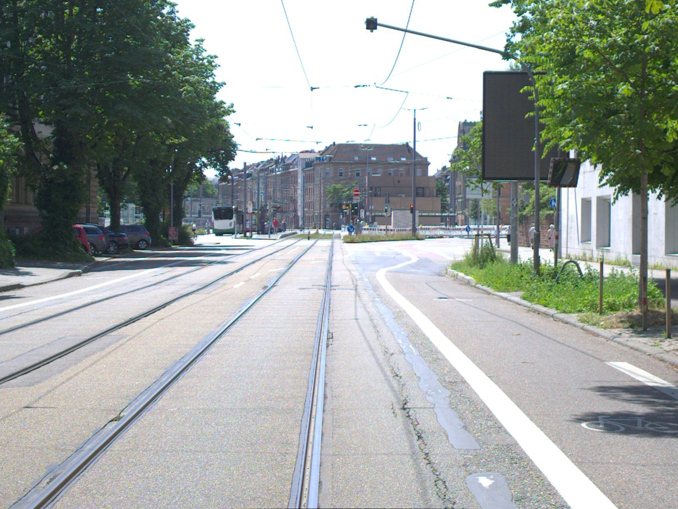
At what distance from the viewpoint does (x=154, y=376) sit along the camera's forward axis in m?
14.7

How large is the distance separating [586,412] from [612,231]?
48.0m

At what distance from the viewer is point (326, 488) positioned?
28.2 ft

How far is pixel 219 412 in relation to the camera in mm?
11940

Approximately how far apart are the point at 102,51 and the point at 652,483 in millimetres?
50813

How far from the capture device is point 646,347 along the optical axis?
18.4 m

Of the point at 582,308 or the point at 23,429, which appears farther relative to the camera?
the point at 582,308

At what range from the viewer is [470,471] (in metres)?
9.16

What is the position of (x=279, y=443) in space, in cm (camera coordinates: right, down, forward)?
(-42, 133, 1027)

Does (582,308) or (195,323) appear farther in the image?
(582,308)

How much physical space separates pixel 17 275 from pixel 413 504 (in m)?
38.3

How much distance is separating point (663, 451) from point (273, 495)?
3.29 m

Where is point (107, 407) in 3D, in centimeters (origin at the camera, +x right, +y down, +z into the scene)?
(-194, 127, 1216)

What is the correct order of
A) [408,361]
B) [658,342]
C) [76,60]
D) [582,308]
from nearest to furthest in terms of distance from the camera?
[408,361] → [658,342] → [582,308] → [76,60]

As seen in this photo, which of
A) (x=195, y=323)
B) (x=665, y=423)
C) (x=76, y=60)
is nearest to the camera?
(x=665, y=423)

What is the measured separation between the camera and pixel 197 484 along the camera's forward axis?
8664 millimetres

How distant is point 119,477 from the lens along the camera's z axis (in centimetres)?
893

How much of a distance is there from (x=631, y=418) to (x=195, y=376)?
4964 mm

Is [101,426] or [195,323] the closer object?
[101,426]

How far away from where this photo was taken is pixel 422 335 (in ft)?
65.8

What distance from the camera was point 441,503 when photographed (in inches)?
321

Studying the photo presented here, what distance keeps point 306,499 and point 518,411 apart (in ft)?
13.8

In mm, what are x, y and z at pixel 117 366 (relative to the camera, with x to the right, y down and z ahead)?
(-2391, 1201, 15675)
